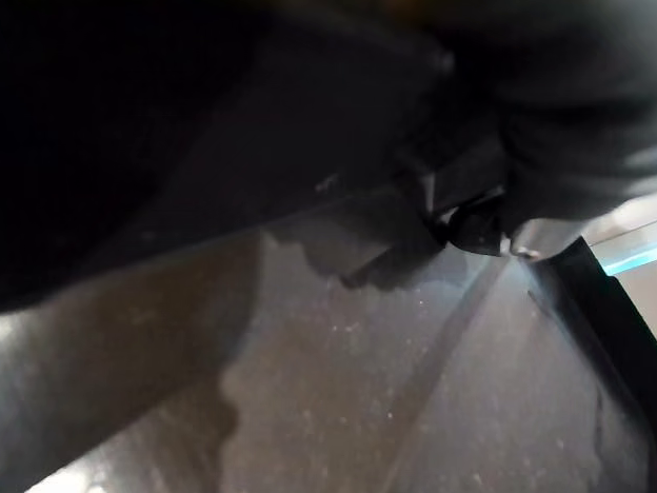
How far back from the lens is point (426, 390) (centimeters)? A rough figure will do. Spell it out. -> Nine centimetres.
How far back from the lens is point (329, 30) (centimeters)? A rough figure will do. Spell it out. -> Four centimetres.
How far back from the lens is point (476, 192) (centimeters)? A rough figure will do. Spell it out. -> Eleven centimetres.
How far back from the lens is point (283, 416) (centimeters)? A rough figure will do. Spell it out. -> Six centimetres.
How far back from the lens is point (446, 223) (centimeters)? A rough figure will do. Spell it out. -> Twelve centimetres.
